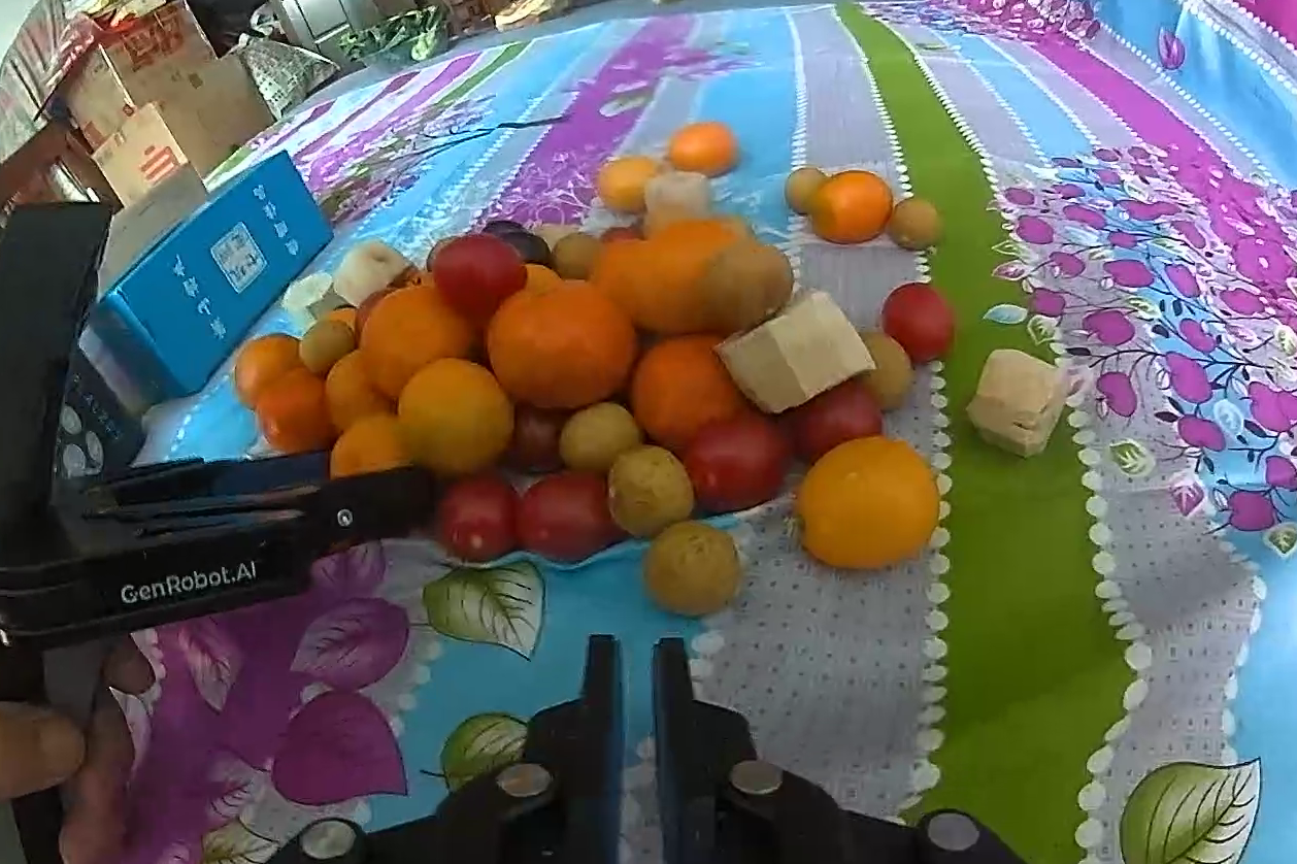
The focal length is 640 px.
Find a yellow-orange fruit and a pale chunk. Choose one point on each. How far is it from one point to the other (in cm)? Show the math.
Yellow-orange fruit: pixel (866, 500), depth ~ 14.5 cm
Pale chunk: pixel (1015, 402), depth ~ 15.3 cm
Difference in the image plane ~ 5.8 cm
Depth difference = 15.3 - 14.5 = 0.8 cm
Total distance = sqrt(difference in the image plane**2 + depth difference**2) = sqrt(5.8**2 + 0.8**2) = 5.9 cm
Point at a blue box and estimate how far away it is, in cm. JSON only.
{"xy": [217, 292], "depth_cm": 31.3}
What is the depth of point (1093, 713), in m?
0.112
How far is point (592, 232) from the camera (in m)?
0.306
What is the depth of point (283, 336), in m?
0.257
